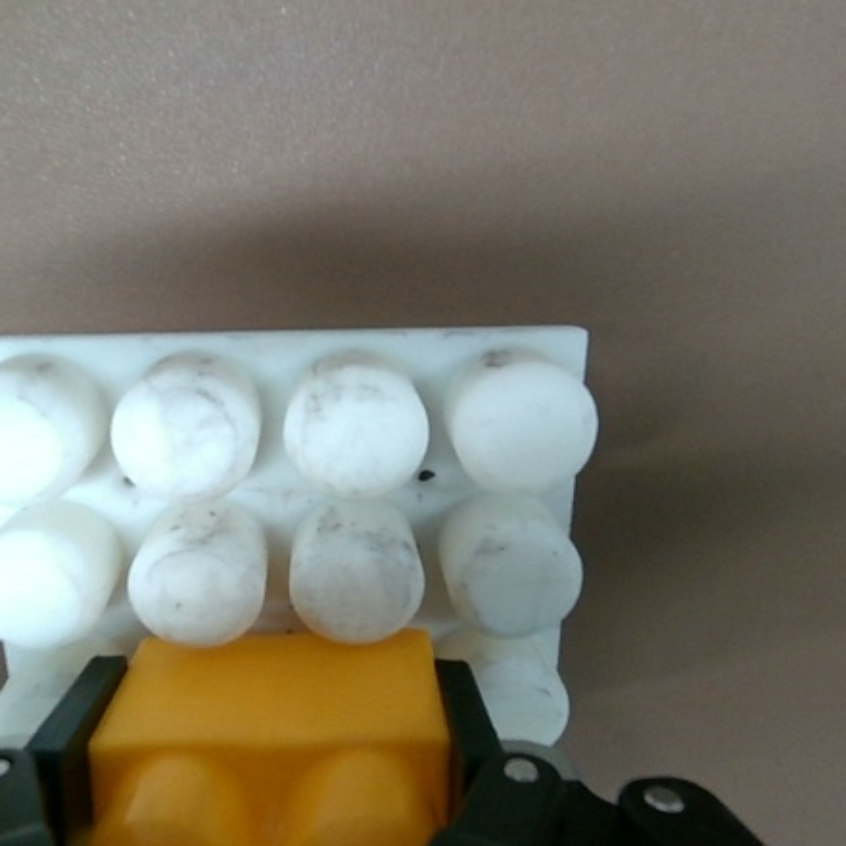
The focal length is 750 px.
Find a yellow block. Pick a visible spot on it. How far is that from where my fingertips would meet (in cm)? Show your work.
Where the fingertips would meet: at (279, 692), depth ≈ 16.4 cm
Yellow block: at (258, 749), depth ≈ 12.3 cm
Ahead = object depth - fingertip depth = 12.3 - 16.4 = -4.1 cm
Right of the fingertips ≈ -0.1 cm
Down from the fingertips ≈ -0.6 cm
Straight-line distance = sqrt(ahead^2 + right^2 + down^2) = sqrt((-4.1)^2 + (-0.1)^2 + (-0.6)^2) = 4.1 cm
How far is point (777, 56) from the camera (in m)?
0.14
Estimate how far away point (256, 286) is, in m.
0.15
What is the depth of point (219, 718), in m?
0.13
